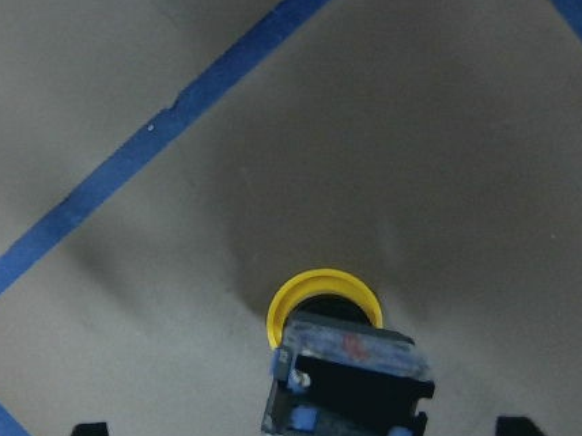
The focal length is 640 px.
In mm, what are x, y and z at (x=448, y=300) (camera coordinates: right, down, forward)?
(51, 27, 212)

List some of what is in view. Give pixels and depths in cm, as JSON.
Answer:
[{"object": "small yellow-capped push-button", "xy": [324, 283], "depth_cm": 20.4}, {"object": "brown paper table", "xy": [12, 44], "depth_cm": 20.0}]

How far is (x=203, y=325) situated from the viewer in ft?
0.703

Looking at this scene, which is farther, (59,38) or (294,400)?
(59,38)

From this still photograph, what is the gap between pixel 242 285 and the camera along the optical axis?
8.34 inches

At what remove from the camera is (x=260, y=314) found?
0.214 metres

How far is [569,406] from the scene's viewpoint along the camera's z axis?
217 mm

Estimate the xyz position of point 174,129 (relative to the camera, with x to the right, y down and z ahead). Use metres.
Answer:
(-0.037, -0.028, 0.202)

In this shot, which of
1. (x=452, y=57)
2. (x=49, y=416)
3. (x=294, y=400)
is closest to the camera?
(x=294, y=400)

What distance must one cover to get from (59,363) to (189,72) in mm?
110

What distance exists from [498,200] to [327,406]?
0.322 ft

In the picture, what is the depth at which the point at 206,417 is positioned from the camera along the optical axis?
220mm

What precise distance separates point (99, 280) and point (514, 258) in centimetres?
13.6

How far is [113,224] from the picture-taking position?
0.209 meters

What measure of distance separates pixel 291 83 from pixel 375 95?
0.088ft

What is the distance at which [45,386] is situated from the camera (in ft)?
0.719

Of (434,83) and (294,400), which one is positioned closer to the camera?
(294,400)

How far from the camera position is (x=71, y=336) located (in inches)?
8.49
